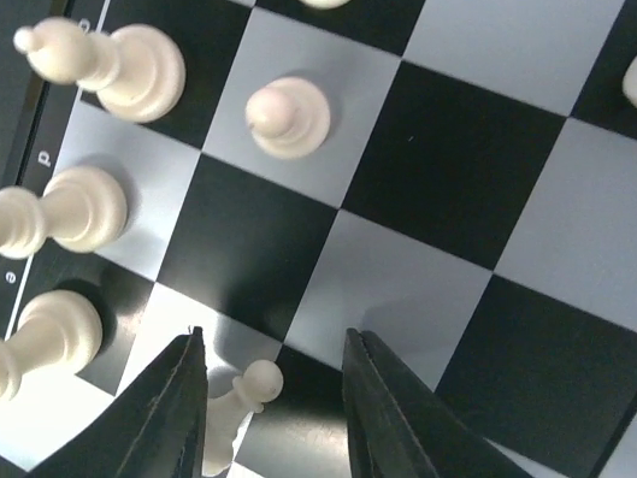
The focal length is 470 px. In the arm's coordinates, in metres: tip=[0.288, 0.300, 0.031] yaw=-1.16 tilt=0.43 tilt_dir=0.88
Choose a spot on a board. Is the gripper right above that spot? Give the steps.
Board: at (465, 220)
Going straight down, the gripper lands at: (279, 346)
Error right in the image ≈ 0.036 m
Error up in the image ≈ 0.028 m
Image right, in the arm's axes = (cos(yaw), sin(yaw)) = (cos(-1.16), sin(-1.16)) = (0.399, -0.917)
Image up, in the arm's axes = (-sin(yaw), cos(yaw)) = (0.917, 0.399)
Move = error right × image right + error up × image up = 0.036 × (0.399, -0.917) + 0.028 × (0.917, 0.399) = (0.040, -0.022) m
Goal = tip + move = (0.288, 0.300) + (0.040, -0.022) = (0.328, 0.278) m
Length of the move = √(0.040² + (-0.022)²) = 0.046 m
Lined up (within 0.02 m)? 0.046 ≥ 0.02, so no
